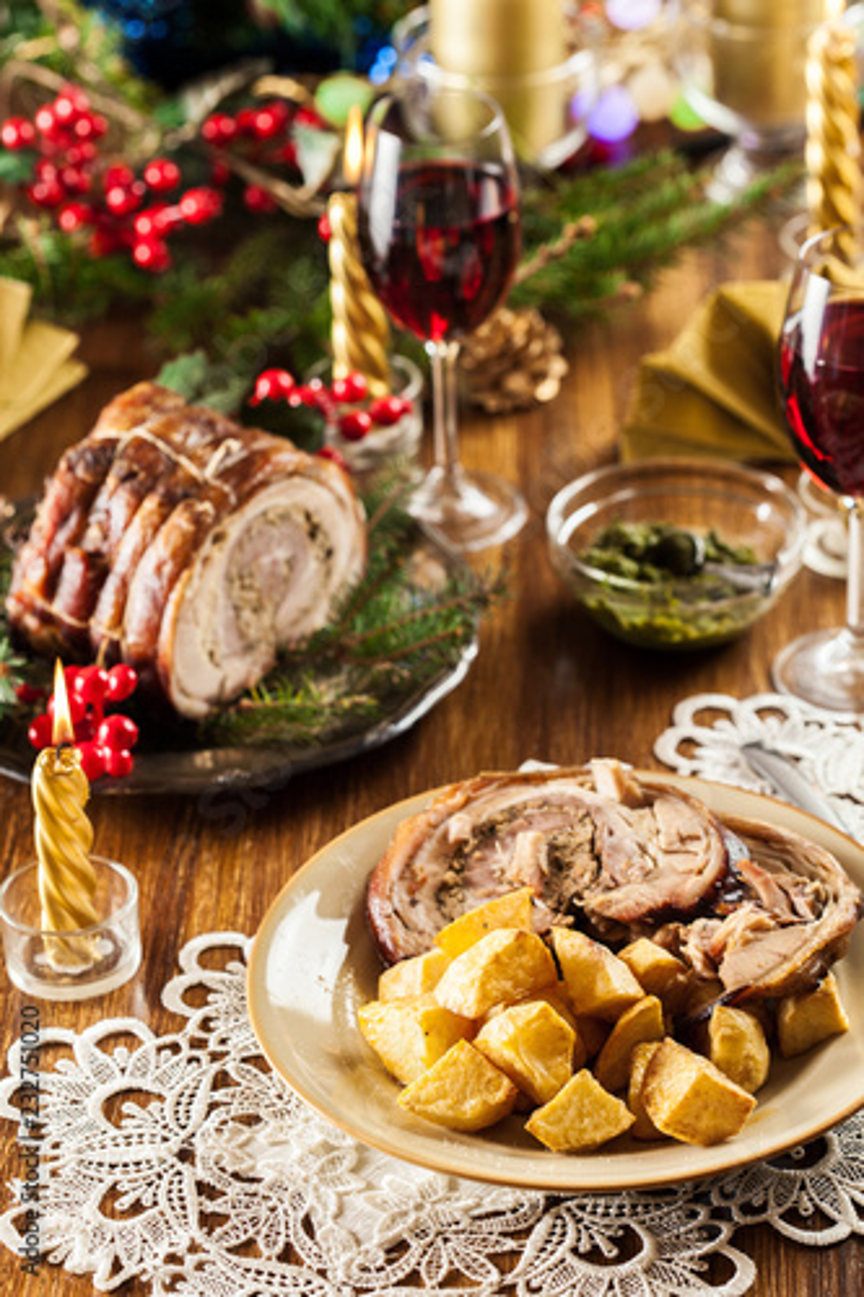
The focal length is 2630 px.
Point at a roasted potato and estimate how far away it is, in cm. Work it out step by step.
Position in the image: (496, 974)
Endpoints: (437, 997), (548, 950)
Size in pixels = sqrt((548 - 437)^2 + (997 - 950)^2) = 121 px
Physical size ≈ 3.8 cm
Depth = focal length * physical size / size in pixels = 2630 * 3.8 / 121 = 82.6 cm
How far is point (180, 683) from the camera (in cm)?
99.1
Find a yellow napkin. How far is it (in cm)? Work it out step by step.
Position in the image: (714, 382)
Endpoints: (647, 457), (782, 284)
Size in pixels = sqrt((782 - 647)^2 + (457 - 284)^2) = 219 px
Physical size ≈ 9.9 cm
Depth = focal length * physical size / size in pixels = 2630 * 9.9 / 219 = 118.9 cm
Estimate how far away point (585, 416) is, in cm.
123.3
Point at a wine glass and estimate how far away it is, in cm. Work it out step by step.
Position in the image: (442, 268)
Endpoints: (426, 86), (468, 548)
Size in pixels = sqrt((468 - 426)^2 + (548 - 86)^2) = 464 px
Physical size ≈ 18.9 cm
Depth = focal length * physical size / size in pixels = 2630 * 18.9 / 464 = 107.1 cm
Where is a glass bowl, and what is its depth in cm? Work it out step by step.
Position in the image: (694, 514)
Endpoints: (551, 548), (803, 548)
Size in pixels = 803 - 551 = 252 px
Physical size ≈ 10.5 cm
Depth = focal length * physical size / size in pixels = 2630 * 10.5 / 252 = 109.6 cm
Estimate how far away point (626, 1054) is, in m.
0.826
